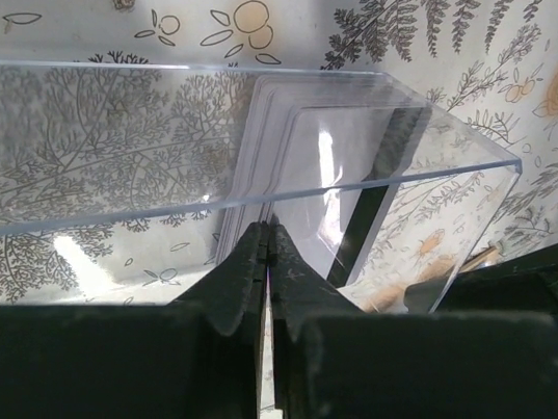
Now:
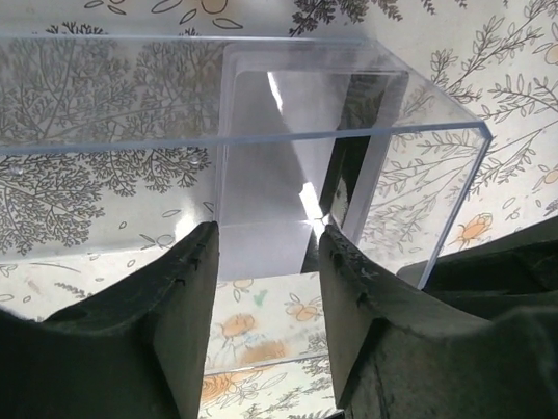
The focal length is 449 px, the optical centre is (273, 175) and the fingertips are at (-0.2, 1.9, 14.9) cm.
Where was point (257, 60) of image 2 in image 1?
[299, 94]
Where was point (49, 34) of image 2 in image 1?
[92, 63]
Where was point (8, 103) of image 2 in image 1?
[32, 137]
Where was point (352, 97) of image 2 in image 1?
[389, 131]
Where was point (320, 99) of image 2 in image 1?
[361, 133]
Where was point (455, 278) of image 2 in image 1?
[473, 296]
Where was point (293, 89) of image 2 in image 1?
[341, 124]
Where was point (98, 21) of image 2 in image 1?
[145, 51]
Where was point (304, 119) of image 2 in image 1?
[348, 154]
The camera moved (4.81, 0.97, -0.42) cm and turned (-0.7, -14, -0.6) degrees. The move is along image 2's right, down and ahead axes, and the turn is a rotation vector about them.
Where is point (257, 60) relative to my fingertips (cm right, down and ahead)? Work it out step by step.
In image 1: (299, 94)
Lens distortion: small
With the camera's turn undone = (299, 94) rotated by (0.7, 14, 0.6) degrees = (414, 85)
Parallax in x = 414 - 257 = 157 px
Pixels from centre = 414 - 273 = 141 px
Depth = (focal length · move right - pixels from centre · move ahead) / parallax = (449 · 4.81 - 141 · (-0.42)) / 157 = (2159.69 - (-59.22)) / 157 = 2218.91 / 157 = 14.1 cm
Right of the camera = (x - centre x) · depth / focal length = (257 - 273) · 14.1 / 449 = -0.5 cm
Down from the camera = (y - centre y) · depth / focal length = (60 - 175) · 14.1 / 449 = -3.6 cm
Offset = (right, down, depth) - fingertips = (-0.5, -3.6, 14.1) - (-0.2, 1.9, 14.9) = (-0.3, -5.5, -0.8) cm
Between the fingers? no
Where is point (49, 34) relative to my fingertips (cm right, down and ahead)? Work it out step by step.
In image 1: (92, 63)
Lens distortion: small
With the camera's turn undone = (92, 63) rotated by (0.7, 14, 0.6) degrees = (211, 63)
Parallax in x = 211 - 49 = 162 px
Pixels from centre = 211 - 273 = -62 px
Depth = (focal length · move right - pixels from centre · move ahead) / parallax = (449 · 4.81 - (-62) · (-0.42)) / 162 = (2159.69 - 26.04) / 162 = 2133.65 / 162 = 13.2 cm
Right of the camera = (x - centre x) · depth / focal length = (49 - 273) · 13.2 / 449 = -6.6 cm
Down from the camera = (y - centre y) · depth / focal length = (34 - 175) · 13.2 / 449 = -4.1 cm
Offset = (right, down, depth) - fingertips = (-6.6, -4.1, 13.2) - (-0.2, 1.9, 14.9) = (-6.4, -6.0, -1.7) cm
Between the fingers? no
